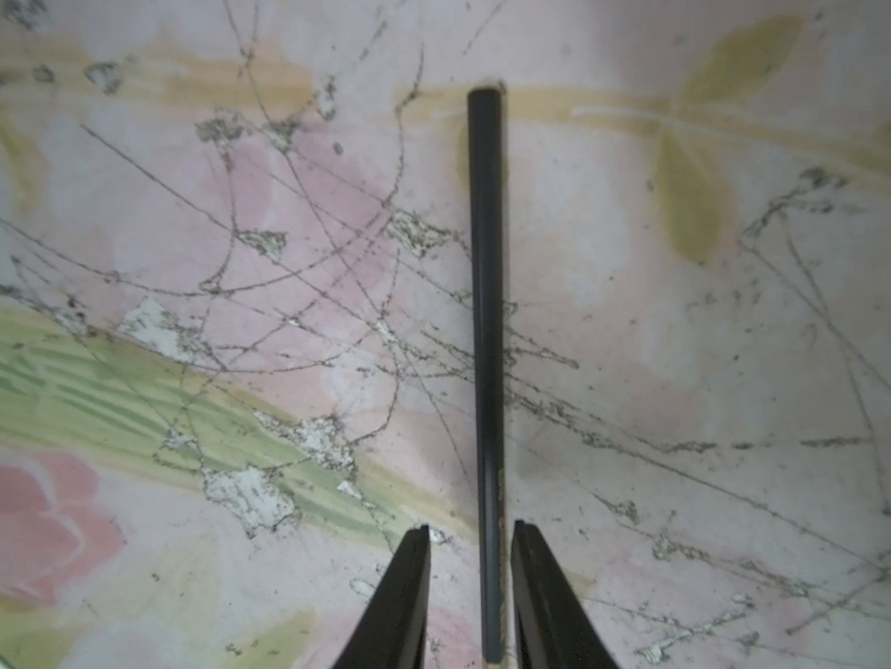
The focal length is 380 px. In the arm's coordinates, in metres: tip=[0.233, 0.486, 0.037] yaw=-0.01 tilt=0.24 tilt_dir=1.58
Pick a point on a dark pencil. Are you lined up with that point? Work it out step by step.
Dark pencil: at (487, 292)
Going straight down, the gripper lands at: (469, 499)
Gap right in the image ≈ 0.004 m
Gap up in the image ≈ 0.058 m
Image right, in the arm's axes = (cos(yaw), sin(yaw)) = (cos(-0.01), sin(-0.01)) = (1.000, -0.010)
Image up, in the arm's axes = (-sin(yaw), cos(yaw)) = (0.010, 1.000)
Move = gap right × image right + gap up × image up = 0.004 × (1.000, -0.010) + 0.058 × (0.010, 1.000) = (0.005, 0.058) m
Target = tip + move = (0.233, 0.486) + (0.005, 0.058) = (0.238, 0.544) m
Length of the move = √(0.005² + 0.058²) = 0.058 m
Lined up (within 0.02 m)? 0.058 ≥ 0.02, so no
